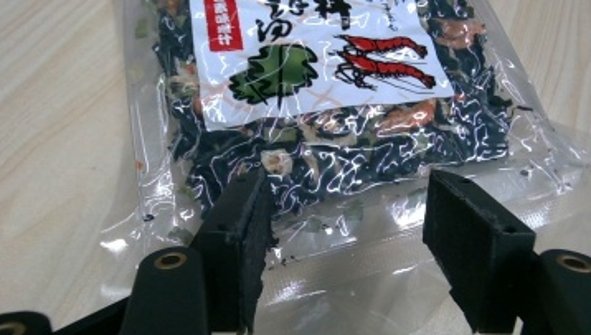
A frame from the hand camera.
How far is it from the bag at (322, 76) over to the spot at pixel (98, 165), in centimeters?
About 9.4 centimeters.

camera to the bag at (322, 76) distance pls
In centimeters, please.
About 14.6 centimeters.

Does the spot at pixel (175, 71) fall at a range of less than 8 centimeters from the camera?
No.

